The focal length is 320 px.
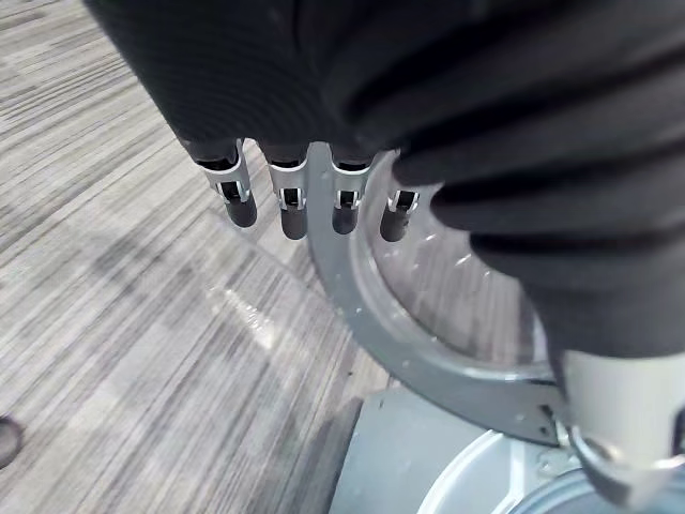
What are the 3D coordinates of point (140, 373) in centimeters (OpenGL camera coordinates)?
(-28.9, -14.5, -44.8)

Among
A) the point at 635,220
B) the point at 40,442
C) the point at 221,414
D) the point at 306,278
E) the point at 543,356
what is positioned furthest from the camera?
the point at 306,278

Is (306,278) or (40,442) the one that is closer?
(40,442)

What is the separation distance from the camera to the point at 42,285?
0.422 m

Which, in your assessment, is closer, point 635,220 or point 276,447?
point 635,220

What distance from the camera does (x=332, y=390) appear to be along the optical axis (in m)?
0.602

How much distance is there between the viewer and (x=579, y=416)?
0.388 ft

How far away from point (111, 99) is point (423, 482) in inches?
30.59

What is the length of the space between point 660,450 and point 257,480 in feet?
1.658

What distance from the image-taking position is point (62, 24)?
1.850 feet

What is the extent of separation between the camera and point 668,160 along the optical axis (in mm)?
49

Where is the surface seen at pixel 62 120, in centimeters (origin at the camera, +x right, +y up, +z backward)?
(-45.2, 23.1, -50.8)

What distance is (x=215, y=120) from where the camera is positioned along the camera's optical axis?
3.26 inches

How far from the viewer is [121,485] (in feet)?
1.301

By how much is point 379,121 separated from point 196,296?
53.3 cm

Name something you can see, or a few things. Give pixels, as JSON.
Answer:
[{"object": "open door", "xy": [334, 267]}]

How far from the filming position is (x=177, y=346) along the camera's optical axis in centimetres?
48.3

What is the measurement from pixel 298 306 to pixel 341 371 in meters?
0.151
